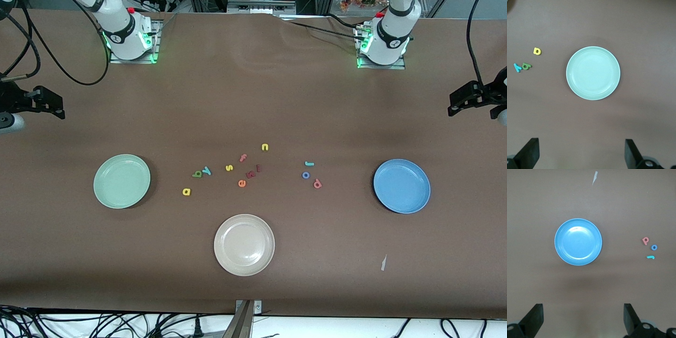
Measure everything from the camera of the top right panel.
Query: What's the distance to the green plate at column 593, row 73 from the camera position?
Result: It's 557 mm away.
Query: Which way is the green plate at column 593, row 73 from the gripper, left or right?
Result: My answer: right.
Query: Need the vertical delta between the gripper's pointing axis and the green plate at column 593, row 73 in end-effector coordinates.
Result: Offset is 72 mm up.
